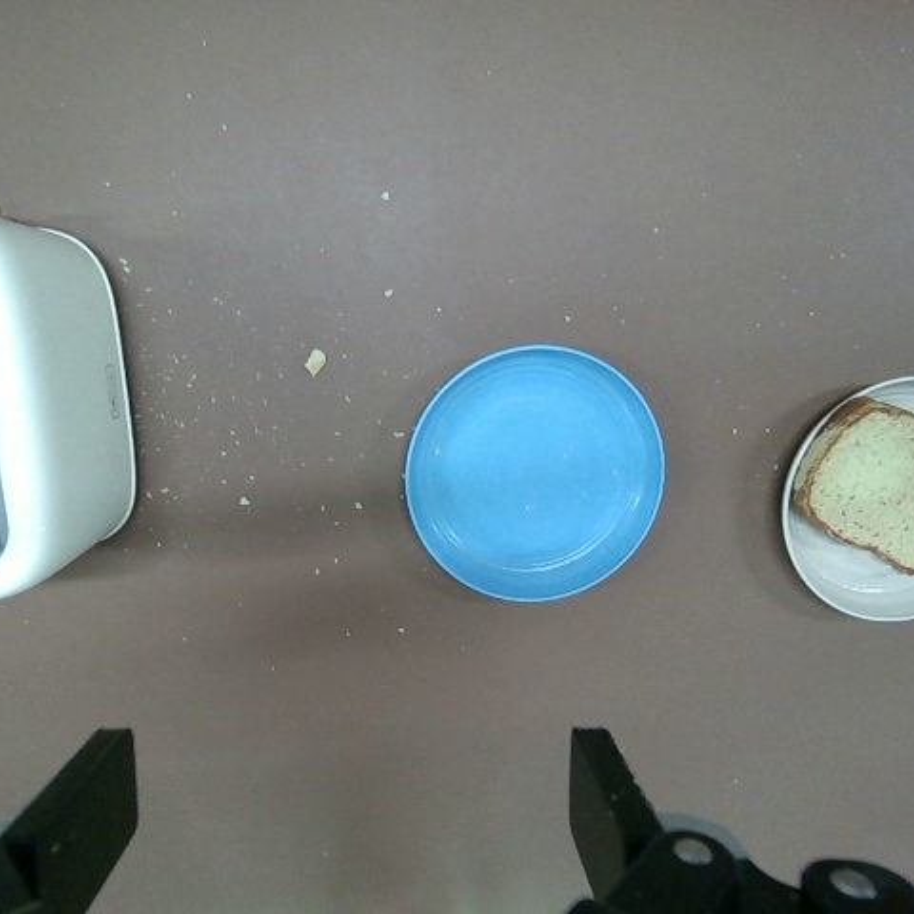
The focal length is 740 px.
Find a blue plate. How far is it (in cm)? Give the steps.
Pixel: (534, 471)
Edges: (406, 474), (663, 474)
Apparent span = 663 − 406 = 257 px
Actual span ≈ 19.9 cm
Depth = focal length × actual span / apparent span = 740 × 19.9 / 257 = 57.3 cm
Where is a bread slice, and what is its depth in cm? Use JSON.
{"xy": [884, 476], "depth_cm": 56.4}
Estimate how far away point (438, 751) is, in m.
0.625
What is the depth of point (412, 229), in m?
0.548
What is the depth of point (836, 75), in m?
0.540
